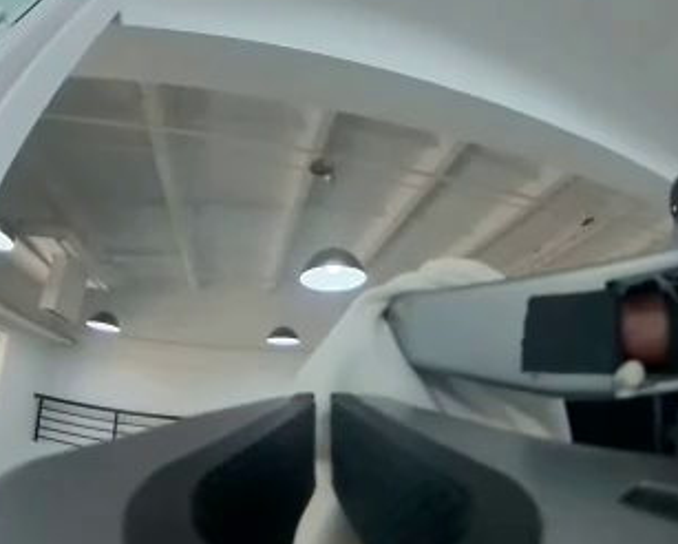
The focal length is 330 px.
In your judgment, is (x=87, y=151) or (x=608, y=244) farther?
(x=608, y=244)

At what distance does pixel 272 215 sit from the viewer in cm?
404.8

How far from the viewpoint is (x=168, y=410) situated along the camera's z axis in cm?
473.5

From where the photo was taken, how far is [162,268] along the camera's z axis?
15.919ft

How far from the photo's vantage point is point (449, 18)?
127.4 centimetres

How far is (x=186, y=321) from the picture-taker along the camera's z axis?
5274 millimetres

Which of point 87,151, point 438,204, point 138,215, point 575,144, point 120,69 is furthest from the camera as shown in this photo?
point 438,204

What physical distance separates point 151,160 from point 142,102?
2.308ft

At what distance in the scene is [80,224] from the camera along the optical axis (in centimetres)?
361.8

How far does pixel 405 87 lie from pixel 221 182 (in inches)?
116.49

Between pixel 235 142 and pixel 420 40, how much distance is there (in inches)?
84.64

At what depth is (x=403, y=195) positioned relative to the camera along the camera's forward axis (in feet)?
13.067

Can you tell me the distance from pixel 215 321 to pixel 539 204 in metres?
5.239

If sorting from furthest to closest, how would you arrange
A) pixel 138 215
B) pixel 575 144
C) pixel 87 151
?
pixel 138 215
pixel 87 151
pixel 575 144

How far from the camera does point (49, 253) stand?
2582mm

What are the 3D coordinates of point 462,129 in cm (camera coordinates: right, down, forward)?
(45.1, -50.8, 109.5)

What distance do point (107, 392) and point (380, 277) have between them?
16.570 feet

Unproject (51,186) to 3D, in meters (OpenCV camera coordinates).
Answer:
(-3.245, -0.896, 2.955)

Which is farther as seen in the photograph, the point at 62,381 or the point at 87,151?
the point at 62,381

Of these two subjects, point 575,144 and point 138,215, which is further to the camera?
point 138,215

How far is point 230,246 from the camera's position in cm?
466.0

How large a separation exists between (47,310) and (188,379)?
2.865 m

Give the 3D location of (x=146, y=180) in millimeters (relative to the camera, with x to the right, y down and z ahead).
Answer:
(-2028, -940, 3110)
